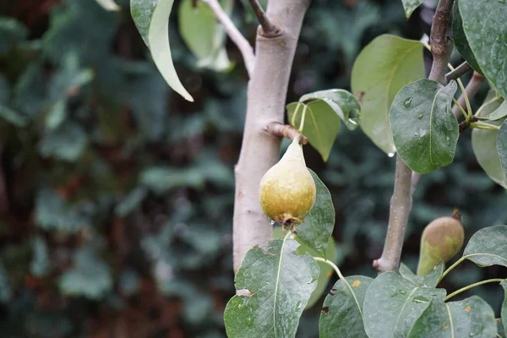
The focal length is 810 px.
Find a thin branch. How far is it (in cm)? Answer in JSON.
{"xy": [396, 220], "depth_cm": 67.5}
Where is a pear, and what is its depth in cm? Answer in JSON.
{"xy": [288, 188], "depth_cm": 58.2}
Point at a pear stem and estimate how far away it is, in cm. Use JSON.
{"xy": [286, 132], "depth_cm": 66.3}
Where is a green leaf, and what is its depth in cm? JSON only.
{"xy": [384, 83], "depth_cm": 77.5}
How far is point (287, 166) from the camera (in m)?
0.592
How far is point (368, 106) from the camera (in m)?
0.783
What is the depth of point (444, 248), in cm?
70.5
